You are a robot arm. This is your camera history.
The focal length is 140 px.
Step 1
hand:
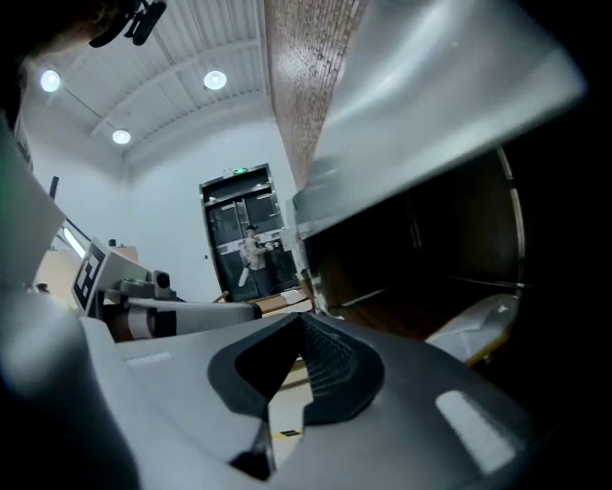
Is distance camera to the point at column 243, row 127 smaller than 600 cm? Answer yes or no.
yes
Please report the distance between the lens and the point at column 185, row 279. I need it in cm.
298 cm
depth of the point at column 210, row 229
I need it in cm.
325 cm
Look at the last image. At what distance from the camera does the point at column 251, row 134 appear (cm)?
326 cm
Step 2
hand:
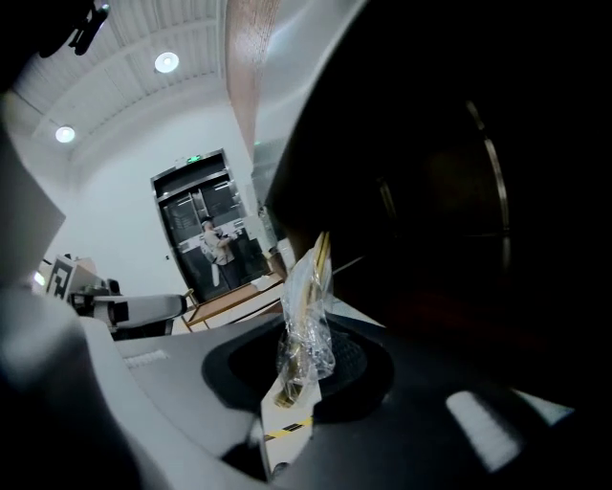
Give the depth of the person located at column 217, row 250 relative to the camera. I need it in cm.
285 cm
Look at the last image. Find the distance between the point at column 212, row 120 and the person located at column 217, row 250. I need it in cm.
320 cm
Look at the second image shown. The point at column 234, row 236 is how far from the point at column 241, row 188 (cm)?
111 cm
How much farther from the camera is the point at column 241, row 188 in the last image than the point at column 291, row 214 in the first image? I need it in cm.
45 cm
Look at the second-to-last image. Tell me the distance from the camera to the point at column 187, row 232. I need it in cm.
303 cm
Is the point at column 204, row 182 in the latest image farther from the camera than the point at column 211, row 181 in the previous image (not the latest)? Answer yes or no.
no
